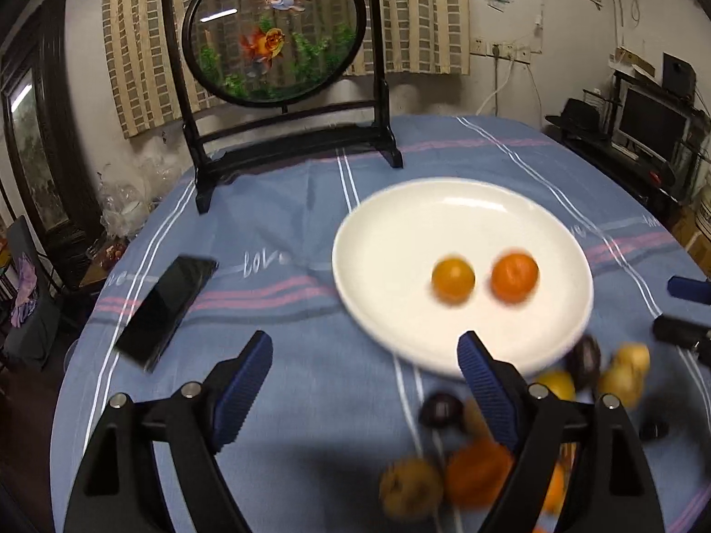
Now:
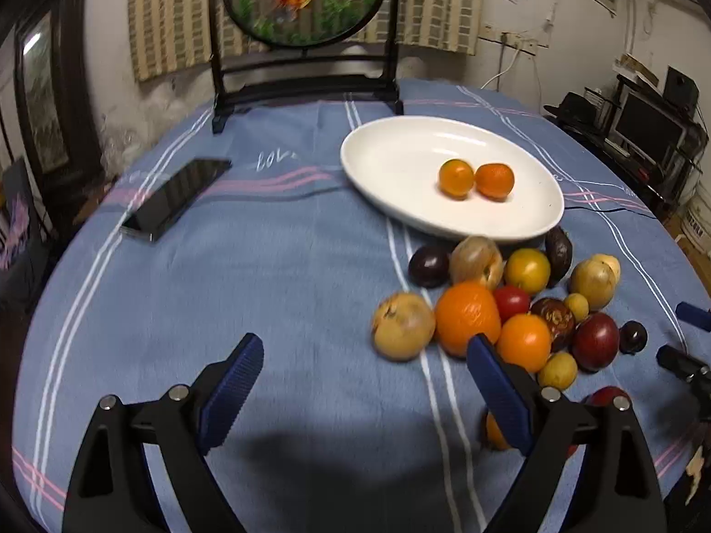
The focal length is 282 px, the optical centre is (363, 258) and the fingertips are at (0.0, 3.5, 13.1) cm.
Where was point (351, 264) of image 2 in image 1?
[354, 414]
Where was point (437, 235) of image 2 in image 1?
[448, 374]
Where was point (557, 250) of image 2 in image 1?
[585, 365]
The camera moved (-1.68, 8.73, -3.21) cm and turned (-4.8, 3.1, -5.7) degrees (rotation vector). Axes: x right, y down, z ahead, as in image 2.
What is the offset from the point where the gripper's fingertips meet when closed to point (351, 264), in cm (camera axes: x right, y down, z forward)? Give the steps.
Match in image 1: (354, 414)
Lens distortion: too large to triangulate
Estimated depth ≈ 21.7 cm
Right of the camera = (x - centre x) × depth / focal length = (351 - 363) × 21.7 / 282 = -0.9 cm
Down from the camera = (y - centre y) × depth / focal length = (264 - 258) × 21.7 / 282 = 0.5 cm
Offset = (right, down, depth) - fingertips = (-0.9, 0.5, 21.7) - (0.0, 3.5, 13.1) = (-0.9, -3.0, 8.6) cm
Between the fingers? no
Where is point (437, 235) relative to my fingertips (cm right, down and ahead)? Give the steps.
Match in image 1: (448, 374)
Lens distortion: too large to triangulate
Estimated depth ≈ 21.9 cm
Right of the camera ≈ 5.9 cm
Down from the camera ≈ -1.8 cm
Offset = (right, down, depth) - fingertips = (5.9, -1.8, 21.9) - (0.0, 3.5, 13.1) = (5.9, -5.3, 8.8) cm
Between the fingers? no
